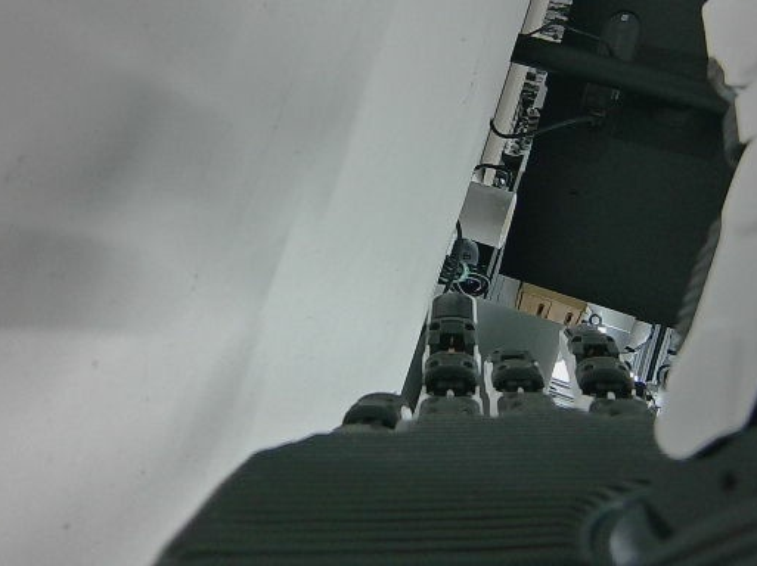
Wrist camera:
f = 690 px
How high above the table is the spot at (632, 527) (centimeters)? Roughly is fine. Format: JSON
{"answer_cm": 13}

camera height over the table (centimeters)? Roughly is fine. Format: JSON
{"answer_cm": 11}

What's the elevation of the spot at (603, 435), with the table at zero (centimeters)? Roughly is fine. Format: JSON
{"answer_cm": 12}

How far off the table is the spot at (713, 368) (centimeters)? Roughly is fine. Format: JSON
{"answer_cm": 13}

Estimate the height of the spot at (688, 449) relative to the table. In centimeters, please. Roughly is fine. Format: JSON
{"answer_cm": 13}

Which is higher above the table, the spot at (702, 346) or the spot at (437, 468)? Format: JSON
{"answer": "spot at (702, 346)"}

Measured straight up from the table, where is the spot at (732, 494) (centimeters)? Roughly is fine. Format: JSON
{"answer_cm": 14}

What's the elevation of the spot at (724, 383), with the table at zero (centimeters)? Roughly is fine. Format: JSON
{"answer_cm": 13}

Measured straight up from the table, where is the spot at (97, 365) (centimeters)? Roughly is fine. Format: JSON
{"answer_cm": 0}

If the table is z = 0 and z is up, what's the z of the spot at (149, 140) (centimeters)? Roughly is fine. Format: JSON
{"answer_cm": 0}

